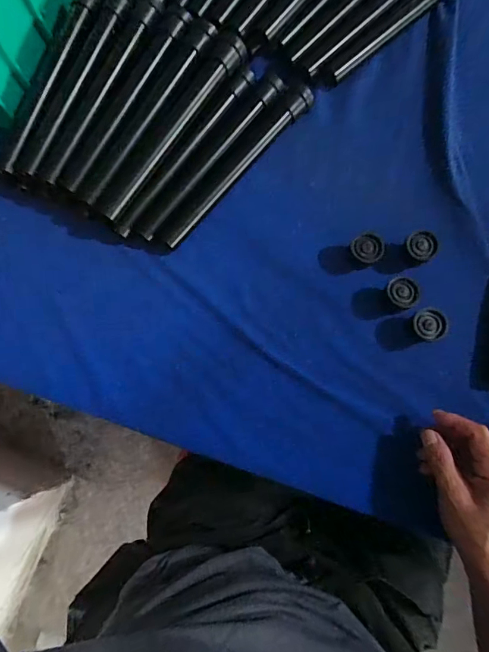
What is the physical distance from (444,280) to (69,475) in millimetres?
1033

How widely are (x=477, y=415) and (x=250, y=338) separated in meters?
0.258

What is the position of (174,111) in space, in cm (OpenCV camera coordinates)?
(-7.9, -24.1, 46.2)

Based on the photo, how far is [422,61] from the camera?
50.3 cm

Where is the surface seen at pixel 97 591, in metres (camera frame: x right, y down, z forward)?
(-0.176, 0.317, 0.492)

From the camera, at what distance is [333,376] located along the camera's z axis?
1.477 feet

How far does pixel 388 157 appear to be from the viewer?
48.9cm

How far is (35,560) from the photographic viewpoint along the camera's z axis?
39.88 inches

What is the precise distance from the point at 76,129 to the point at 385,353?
0.423 m

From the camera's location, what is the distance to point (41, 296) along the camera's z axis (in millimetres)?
468

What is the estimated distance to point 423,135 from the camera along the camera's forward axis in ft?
1.605

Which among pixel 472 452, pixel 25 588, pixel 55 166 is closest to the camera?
pixel 472 452

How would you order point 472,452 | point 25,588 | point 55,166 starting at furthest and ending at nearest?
1. point 25,588
2. point 55,166
3. point 472,452

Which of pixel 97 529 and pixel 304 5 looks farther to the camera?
pixel 97 529

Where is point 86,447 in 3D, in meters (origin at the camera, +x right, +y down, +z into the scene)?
(-0.421, 0.324, 1.096)

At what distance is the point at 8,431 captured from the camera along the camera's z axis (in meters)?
1.129

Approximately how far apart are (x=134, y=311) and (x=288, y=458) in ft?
0.765

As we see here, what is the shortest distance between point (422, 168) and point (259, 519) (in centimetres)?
45.1

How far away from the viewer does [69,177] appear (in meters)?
0.452

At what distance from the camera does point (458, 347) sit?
0.435 meters

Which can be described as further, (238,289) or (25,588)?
(25,588)

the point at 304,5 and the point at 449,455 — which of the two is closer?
the point at 449,455

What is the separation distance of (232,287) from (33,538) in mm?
897
